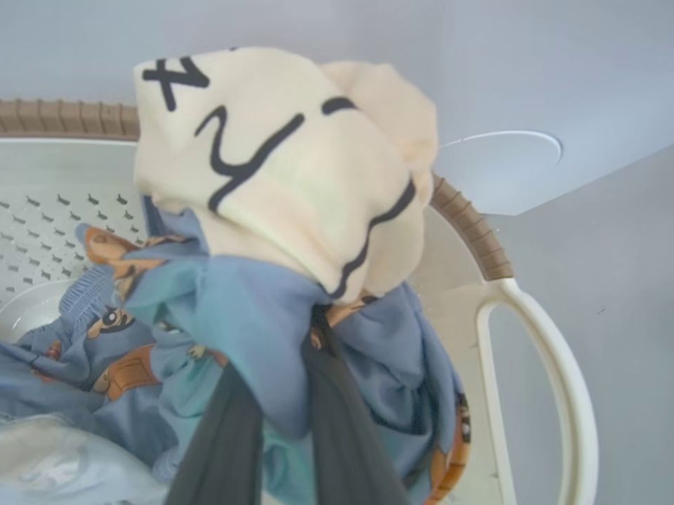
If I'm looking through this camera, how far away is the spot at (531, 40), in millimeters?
123
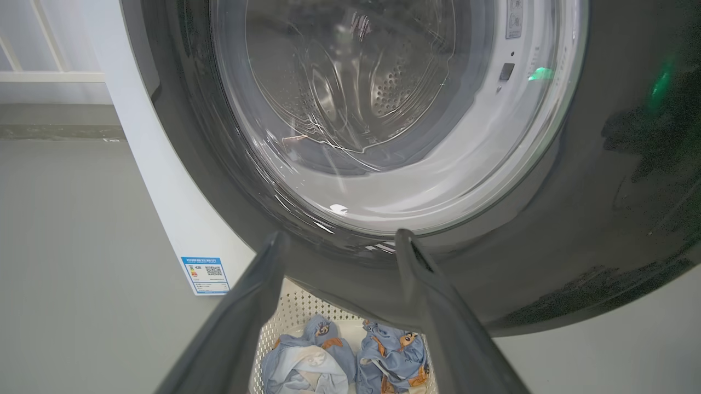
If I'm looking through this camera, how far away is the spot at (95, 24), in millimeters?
252
